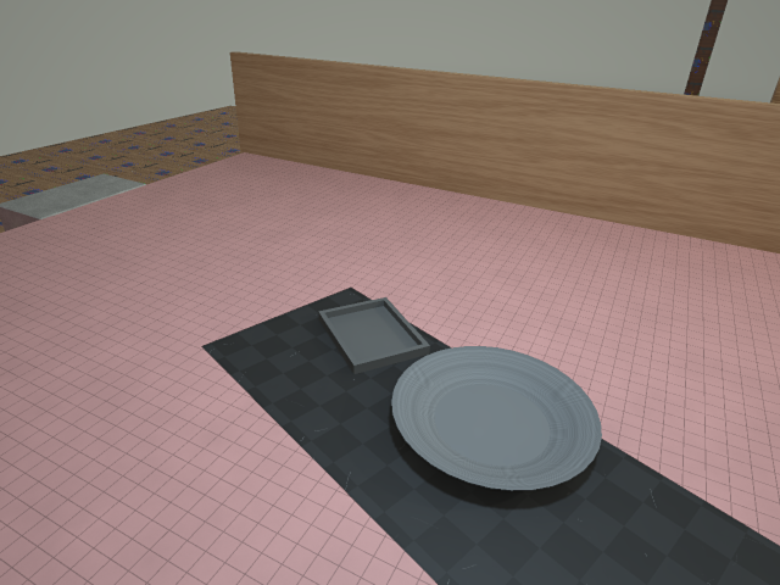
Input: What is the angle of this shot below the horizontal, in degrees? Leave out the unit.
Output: 30
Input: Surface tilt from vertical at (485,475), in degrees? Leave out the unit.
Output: 62
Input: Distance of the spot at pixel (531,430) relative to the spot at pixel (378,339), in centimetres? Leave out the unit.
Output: 20.4
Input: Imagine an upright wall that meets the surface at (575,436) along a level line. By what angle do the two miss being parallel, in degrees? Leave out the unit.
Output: 61
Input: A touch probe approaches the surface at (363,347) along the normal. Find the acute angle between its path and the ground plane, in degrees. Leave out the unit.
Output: 90
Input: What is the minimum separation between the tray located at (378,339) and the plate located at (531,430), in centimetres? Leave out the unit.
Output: 2.8
